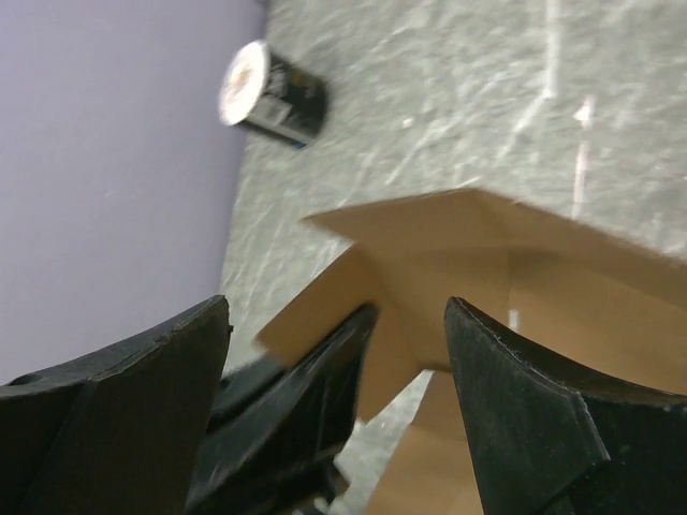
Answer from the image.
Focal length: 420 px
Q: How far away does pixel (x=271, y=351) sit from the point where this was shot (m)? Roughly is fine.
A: 0.19
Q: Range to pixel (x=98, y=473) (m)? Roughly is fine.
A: 0.07
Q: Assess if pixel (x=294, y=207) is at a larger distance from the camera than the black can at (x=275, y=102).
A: Yes
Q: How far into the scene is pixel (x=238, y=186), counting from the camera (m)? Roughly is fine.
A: 0.68
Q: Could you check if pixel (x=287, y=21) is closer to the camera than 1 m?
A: Yes
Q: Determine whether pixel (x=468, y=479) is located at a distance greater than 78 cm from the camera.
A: No
